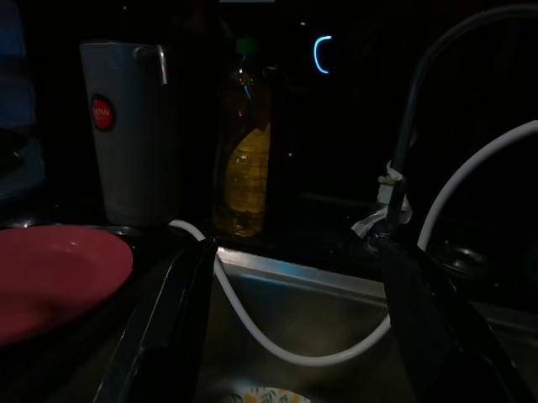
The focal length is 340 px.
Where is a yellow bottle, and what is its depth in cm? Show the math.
Pixel: (245, 104)
Endpoints: (238, 234), (249, 39)
Span in the image = sqrt((249 - 238)**2 + (234 - 39)**2) = 195 px
Physical span ~ 25.9 cm
Depth = focal length * physical span / span in the image = 340 * 25.9 / 195 = 45.2 cm
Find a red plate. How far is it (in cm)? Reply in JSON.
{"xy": [59, 269], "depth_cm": 36.9}
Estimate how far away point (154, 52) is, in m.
0.39
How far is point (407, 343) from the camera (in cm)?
8.2
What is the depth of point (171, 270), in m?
0.08
